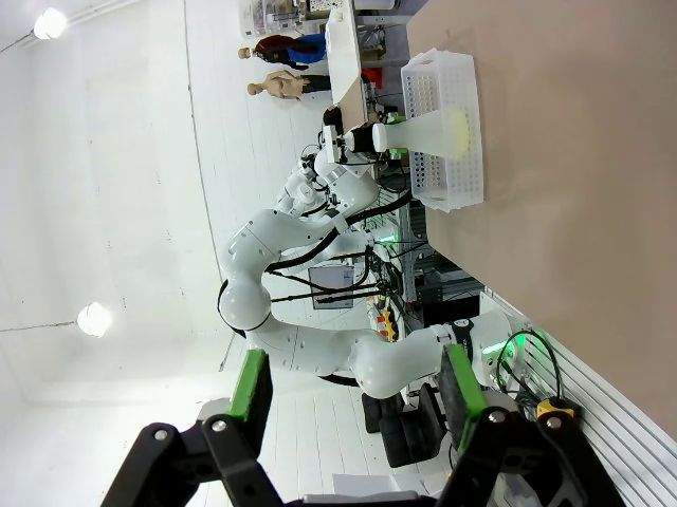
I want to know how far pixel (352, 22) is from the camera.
Close to 146 cm.
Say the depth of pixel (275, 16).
347 cm.
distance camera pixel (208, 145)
Somewhere near 390 cm.
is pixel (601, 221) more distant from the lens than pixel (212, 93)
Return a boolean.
False
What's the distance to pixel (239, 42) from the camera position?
Depth: 360 cm.
